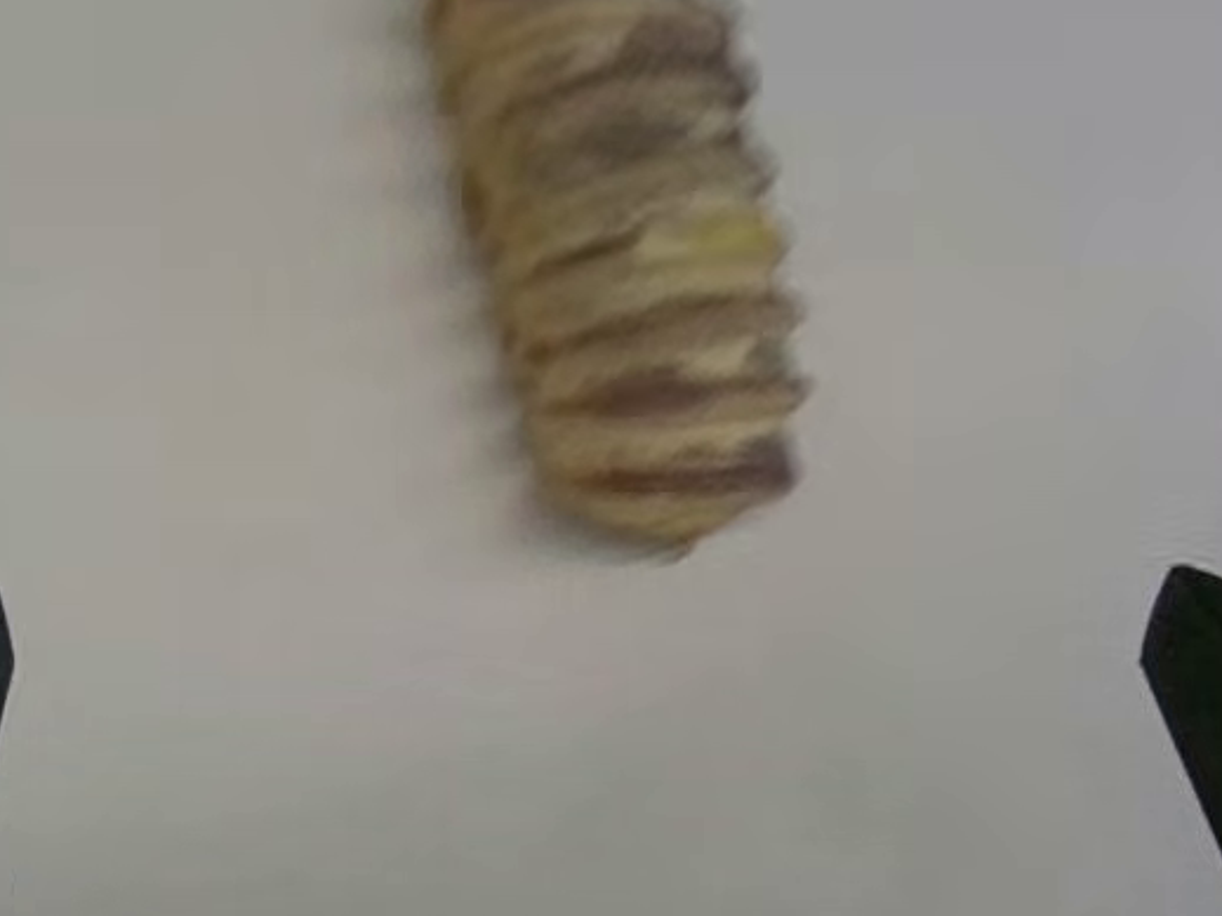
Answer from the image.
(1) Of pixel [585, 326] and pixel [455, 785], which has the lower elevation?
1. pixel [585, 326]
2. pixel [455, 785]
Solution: 2
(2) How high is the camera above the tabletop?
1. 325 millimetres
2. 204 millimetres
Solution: 1
